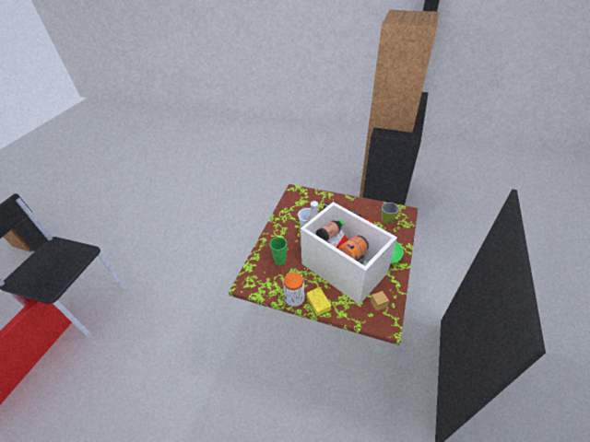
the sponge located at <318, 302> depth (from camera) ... 127 cm
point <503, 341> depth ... 119 cm
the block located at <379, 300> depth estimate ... 126 cm
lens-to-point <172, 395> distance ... 198 cm
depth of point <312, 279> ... 139 cm
